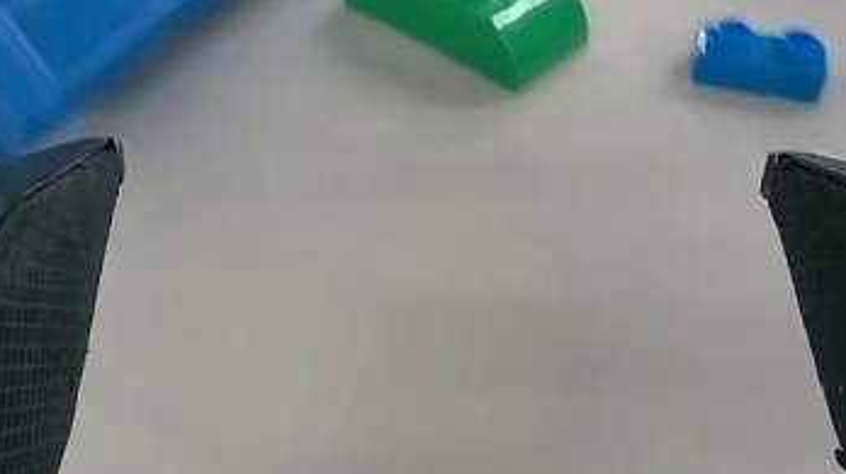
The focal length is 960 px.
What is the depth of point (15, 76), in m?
0.19
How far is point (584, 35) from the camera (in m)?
0.26
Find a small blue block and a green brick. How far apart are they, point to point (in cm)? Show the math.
Small blue block: at (735, 59), depth ≈ 24.3 cm
Green brick: at (482, 3), depth ≈ 24.9 cm
Offset in the image plane ≈ 6.5 cm
Depth offset = 24.9 - 24.3 = 0.6 cm
Straight-line distance = √(offset in the image plane² + depth offset²) = √(6.5² + 0.6²) = 6.5 cm
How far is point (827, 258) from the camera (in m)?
0.09
